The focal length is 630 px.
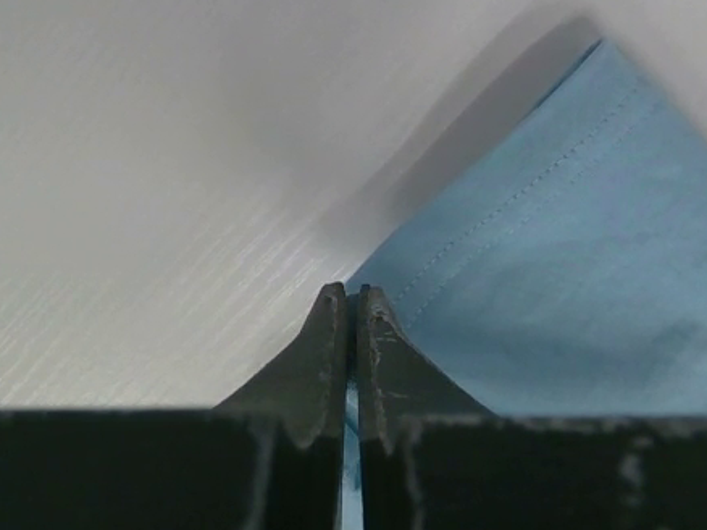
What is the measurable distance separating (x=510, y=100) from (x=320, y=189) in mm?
57

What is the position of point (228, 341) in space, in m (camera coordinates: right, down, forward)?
(-0.038, 0.023, 0.191)

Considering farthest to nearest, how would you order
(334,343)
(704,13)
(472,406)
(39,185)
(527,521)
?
(39,185)
(704,13)
(334,343)
(472,406)
(527,521)

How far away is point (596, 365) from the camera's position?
0.181 metres

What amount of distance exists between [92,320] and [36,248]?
27mm

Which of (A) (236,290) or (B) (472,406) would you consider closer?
(B) (472,406)

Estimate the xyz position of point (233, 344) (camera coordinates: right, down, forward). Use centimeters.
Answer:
(-3.6, 2.4, 19.1)

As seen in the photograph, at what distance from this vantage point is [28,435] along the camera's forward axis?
0.035 metres

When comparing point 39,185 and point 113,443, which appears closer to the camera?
point 113,443

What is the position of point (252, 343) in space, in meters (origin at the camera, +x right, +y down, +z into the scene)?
(-0.031, 0.023, 0.191)

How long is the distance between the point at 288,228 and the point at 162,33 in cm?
6.2

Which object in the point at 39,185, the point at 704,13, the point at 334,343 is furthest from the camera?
the point at 39,185

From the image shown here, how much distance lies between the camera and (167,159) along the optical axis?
174mm

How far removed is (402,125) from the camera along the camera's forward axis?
0.551 feet

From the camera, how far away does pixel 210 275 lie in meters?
0.184

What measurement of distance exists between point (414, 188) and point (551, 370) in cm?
6.6

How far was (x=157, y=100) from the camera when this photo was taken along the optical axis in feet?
0.556

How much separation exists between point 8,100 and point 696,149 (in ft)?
0.613

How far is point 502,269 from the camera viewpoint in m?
0.172

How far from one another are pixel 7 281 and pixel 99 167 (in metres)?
0.047

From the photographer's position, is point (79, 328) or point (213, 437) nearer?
point (213, 437)

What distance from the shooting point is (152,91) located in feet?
0.553

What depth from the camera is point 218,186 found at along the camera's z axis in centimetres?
17.6
